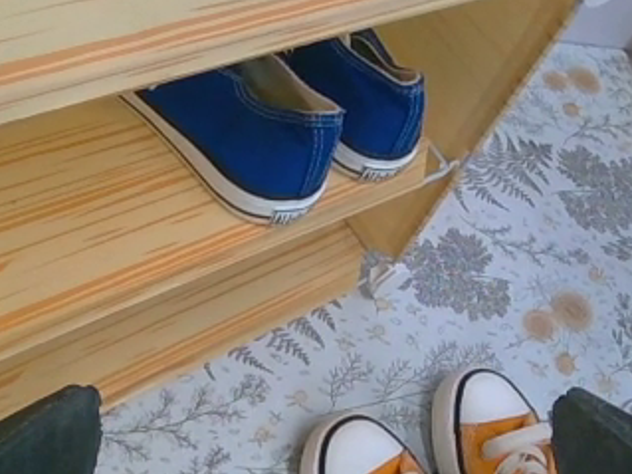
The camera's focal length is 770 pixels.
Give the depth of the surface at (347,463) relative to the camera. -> ~49.0 centimeters
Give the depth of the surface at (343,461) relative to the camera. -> ~49.1 centimeters
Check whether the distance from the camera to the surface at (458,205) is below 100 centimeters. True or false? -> True
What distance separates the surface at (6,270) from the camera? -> ~37.8 centimeters
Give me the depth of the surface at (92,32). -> ~25.0 centimeters
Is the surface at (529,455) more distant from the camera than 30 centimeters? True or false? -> True
